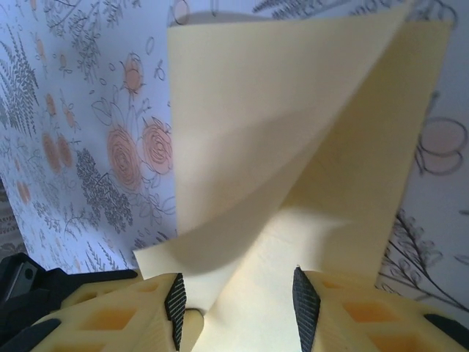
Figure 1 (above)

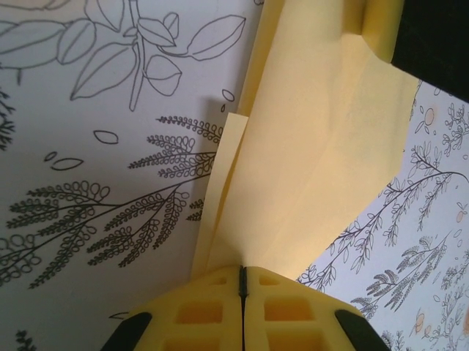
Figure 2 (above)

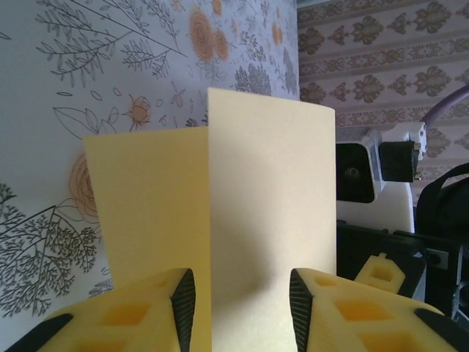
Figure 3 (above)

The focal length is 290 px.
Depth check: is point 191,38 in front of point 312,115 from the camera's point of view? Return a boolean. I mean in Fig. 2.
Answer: True
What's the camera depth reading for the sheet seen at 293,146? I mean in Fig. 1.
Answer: 3.7 inches
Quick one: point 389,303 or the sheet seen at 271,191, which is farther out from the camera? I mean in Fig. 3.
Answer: The sheet seen at 271,191
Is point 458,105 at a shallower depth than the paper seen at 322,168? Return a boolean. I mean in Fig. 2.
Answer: False
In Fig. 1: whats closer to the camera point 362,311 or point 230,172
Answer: Point 362,311
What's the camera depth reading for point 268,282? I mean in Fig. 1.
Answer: 4.7 inches
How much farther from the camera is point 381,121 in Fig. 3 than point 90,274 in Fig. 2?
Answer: 24.0 inches
